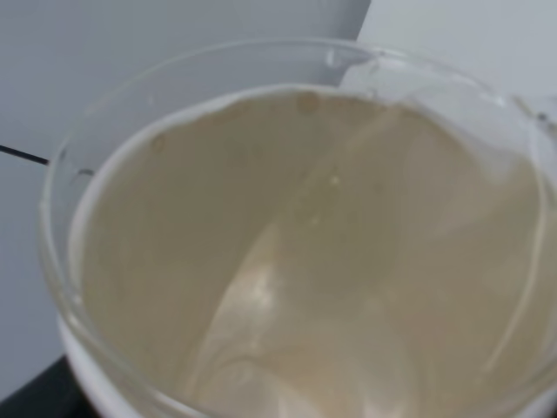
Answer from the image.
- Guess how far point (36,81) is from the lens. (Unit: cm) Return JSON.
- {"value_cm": 41.5}
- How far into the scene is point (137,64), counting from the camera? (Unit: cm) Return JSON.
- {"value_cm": 43.4}
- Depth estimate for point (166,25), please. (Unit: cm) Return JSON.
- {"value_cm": 43.3}
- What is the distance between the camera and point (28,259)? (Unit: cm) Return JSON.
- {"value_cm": 44.4}
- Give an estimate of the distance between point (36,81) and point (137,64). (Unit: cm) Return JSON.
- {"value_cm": 7.7}
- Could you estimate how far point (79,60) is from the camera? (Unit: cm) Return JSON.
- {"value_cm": 42.1}
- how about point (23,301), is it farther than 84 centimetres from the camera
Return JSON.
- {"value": false}
